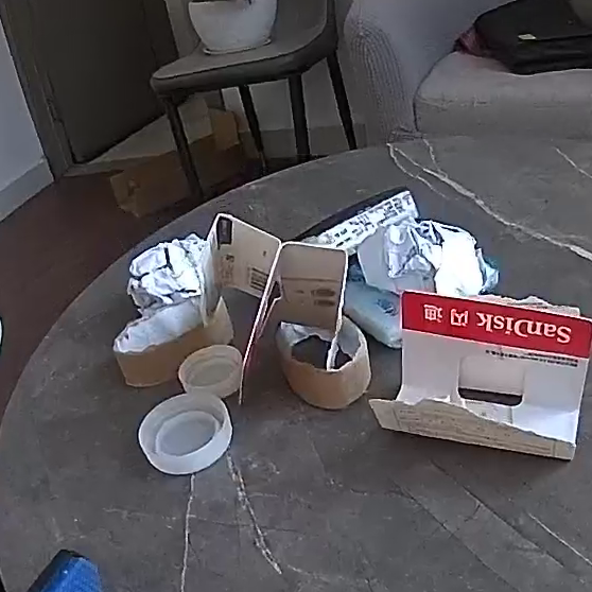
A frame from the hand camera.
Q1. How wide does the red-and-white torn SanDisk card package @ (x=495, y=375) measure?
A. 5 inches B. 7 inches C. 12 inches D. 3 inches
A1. D.

